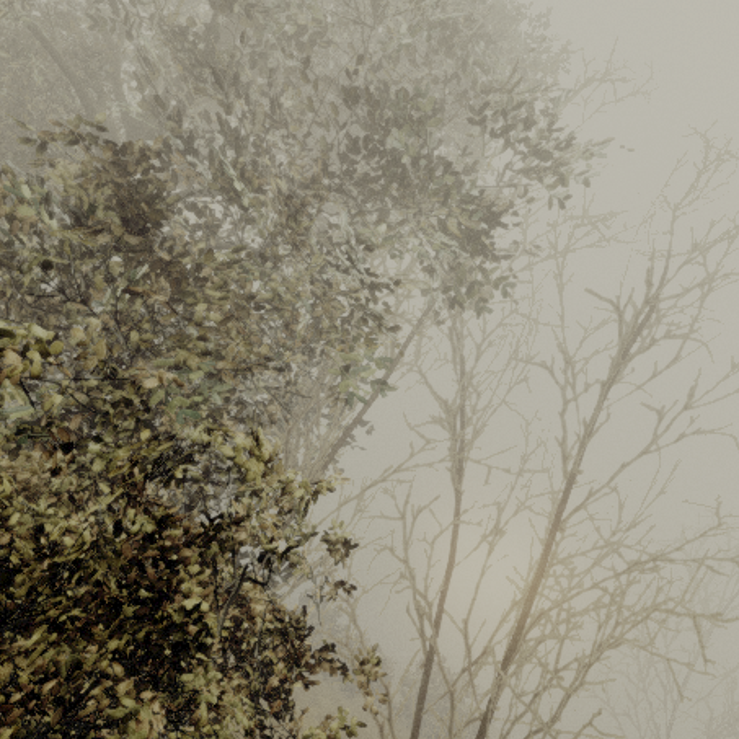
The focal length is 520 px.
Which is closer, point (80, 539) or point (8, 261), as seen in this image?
point (80, 539)

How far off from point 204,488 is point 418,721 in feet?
14.0

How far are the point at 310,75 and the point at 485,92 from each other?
22.4 ft

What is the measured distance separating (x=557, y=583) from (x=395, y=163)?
6.00 m

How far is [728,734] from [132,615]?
2413 centimetres

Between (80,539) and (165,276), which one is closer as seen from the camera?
(80,539)

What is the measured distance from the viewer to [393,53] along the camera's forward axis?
7.60 metres

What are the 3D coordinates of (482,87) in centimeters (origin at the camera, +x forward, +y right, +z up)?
(842, 179, 456)

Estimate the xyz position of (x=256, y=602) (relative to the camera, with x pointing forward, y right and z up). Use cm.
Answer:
(303, -66, -135)

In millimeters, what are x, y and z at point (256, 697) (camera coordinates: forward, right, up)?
(4272, -929, -2670)

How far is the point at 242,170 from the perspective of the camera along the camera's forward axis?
578 centimetres

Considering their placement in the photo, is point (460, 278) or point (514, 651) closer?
point (514, 651)

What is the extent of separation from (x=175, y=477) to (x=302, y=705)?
20.2 m

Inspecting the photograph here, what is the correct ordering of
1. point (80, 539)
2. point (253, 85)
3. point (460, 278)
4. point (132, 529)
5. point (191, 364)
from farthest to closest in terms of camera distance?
point (253, 85) > point (460, 278) > point (191, 364) > point (80, 539) > point (132, 529)

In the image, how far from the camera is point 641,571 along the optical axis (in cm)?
514

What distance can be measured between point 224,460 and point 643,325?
5.95 metres

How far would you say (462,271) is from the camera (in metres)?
7.28

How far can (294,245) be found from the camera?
5.48 metres

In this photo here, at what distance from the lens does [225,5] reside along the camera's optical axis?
20.8 feet

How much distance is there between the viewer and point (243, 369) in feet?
16.1

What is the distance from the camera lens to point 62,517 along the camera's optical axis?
2900mm

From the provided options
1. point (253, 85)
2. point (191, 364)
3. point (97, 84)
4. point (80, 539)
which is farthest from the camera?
point (97, 84)

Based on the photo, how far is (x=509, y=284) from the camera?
732 cm
